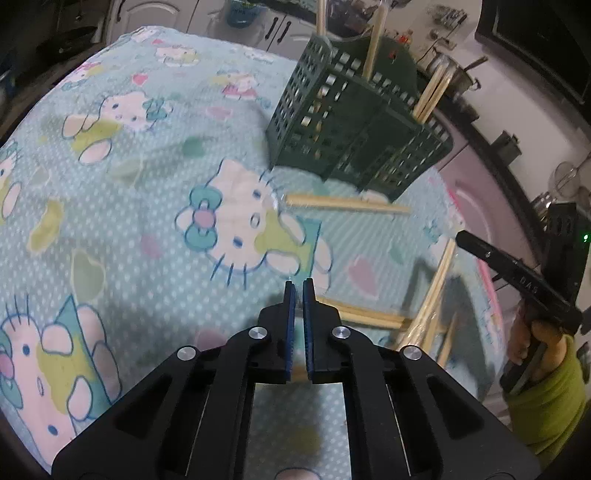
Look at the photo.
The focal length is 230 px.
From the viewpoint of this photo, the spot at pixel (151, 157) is 141 mm away.
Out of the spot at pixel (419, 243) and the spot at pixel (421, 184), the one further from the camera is the spot at pixel (421, 184).
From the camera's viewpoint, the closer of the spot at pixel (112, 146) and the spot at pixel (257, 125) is the spot at pixel (112, 146).
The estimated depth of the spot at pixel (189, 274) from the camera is 118 mm.
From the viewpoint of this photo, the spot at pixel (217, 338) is 107 mm away.
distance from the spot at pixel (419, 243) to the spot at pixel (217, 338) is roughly 245 mm
